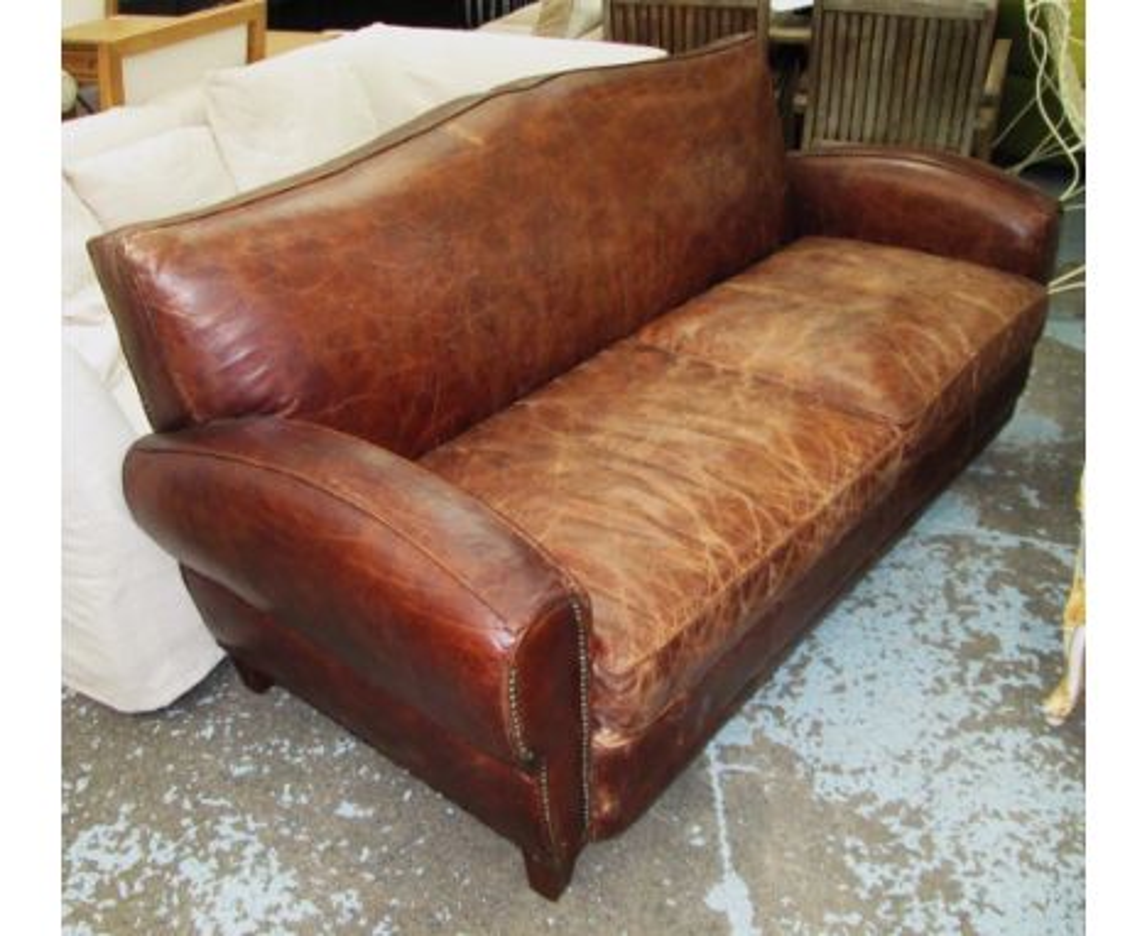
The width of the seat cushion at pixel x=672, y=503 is 2.5 ft.
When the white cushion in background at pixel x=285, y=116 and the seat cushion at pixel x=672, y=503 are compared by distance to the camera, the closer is the seat cushion.
